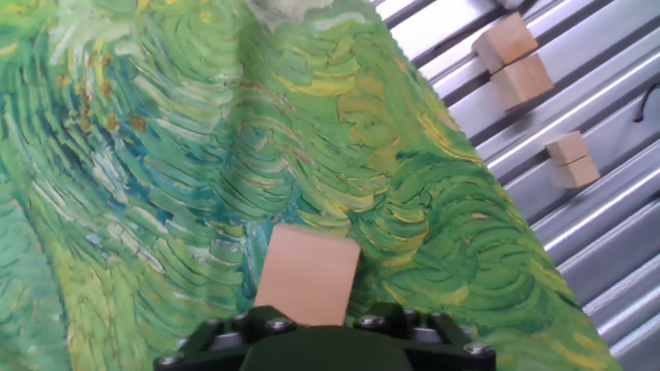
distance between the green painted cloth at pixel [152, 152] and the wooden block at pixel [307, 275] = 16.4 centimetres
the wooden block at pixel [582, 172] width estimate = 1.9 centimetres
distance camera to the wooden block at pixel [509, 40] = 35.5 centimetres
